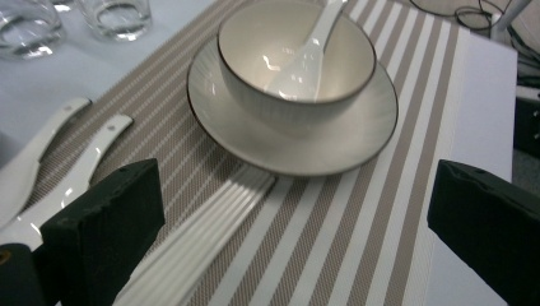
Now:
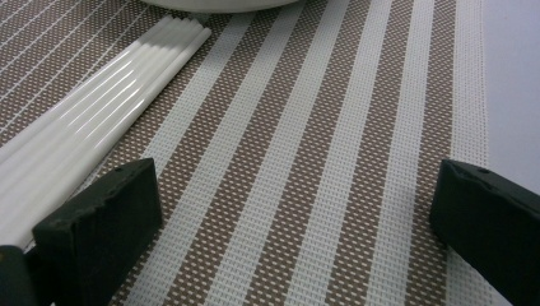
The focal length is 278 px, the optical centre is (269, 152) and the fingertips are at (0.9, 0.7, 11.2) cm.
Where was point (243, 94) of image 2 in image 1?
[291, 229]
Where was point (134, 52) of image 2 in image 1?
[228, 189]
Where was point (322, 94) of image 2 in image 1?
[337, 235]
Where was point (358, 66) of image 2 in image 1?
[362, 218]
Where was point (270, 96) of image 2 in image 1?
[307, 232]
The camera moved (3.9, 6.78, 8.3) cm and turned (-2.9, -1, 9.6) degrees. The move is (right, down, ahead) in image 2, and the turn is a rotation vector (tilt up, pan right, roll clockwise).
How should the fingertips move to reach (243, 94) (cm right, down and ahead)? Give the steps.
Same point in image 1: (291, 229)
Lens distortion: small
With the camera's turn undone = (291, 229) rotated by (2.9, 1, -9.6) degrees = (307, 209)
Parallax in y = 209 − 94 = 115 px
Pixels from centre = 209 − 152 = 57 px
Depth = (focal length × move down − pixels from centre × move ahead) / parallax = (278 × 6.78 − 57 × 8.3) / 115 = (1884.84 − 473.1) / 115 = 1411.74 / 115 = 12.3 cm
Right of the camera = (x − centre x) × depth / focal length = (243 − 269) × 12.3 / 278 = -1.2 cm
Down from the camera = (y − centre y) × depth / focal length = (94 − 152) × 12.3 / 278 = -2.6 cm
From the fingertips = (right, down, depth) − fingertips = (-1.2, -2.6, 12.3) − (0.9, 0.7, 11.2) = (-2.1, -3.3, 1.1) cm
Between the fingers? no
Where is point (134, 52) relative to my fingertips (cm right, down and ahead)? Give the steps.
Same point in image 1: (228, 189)
Lens distortion: small
With the camera's turn undone = (228, 189) rotated by (2.9, 1, -9.6) degrees = (239, 181)
Parallax in y = 181 − 52 = 129 px
Pixels from centre = 181 − 152 = 29 px
Depth = (focal length × move down − pixels from centre × move ahead) / parallax = (278 × 6.78 − 29 × 8.3) / 129 = (1884.84 − 240.7) / 129 = 1644.14 / 129 = 12.7 cm
Right of the camera = (x − centre x) × depth / focal length = (134 − 269) × 12.7 / 278 = -6.2 cm
Down from the camera = (y − centre y) × depth / focal length = (52 − 152) × 12.7 / 278 = -4.6 cm
From the fingertips = (right, down, depth) − fingertips = (-6.2, -4.6, 12.7) − (0.9, 0.7, 11.2) = (-7.1, -5.3, 1.5) cm
Between the fingers? no
